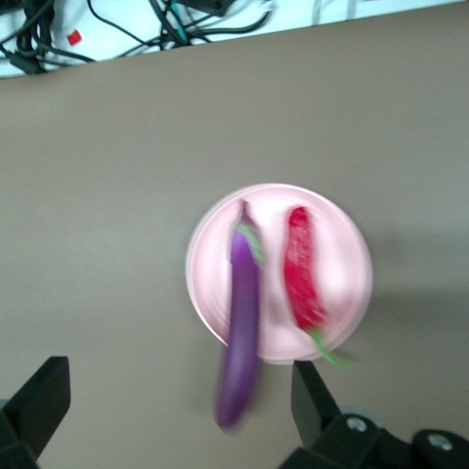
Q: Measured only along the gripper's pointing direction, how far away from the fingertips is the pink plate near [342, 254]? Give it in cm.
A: About 25.7 centimetres.
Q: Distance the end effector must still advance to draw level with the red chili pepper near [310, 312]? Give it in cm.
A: It's 23.5 centimetres.
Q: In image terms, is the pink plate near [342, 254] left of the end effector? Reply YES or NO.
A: NO
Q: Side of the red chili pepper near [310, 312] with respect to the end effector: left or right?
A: Confirmed: right.
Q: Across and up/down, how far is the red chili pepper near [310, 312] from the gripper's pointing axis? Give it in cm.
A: Go 12.1 centimetres to the right and 3.6 centimetres down.
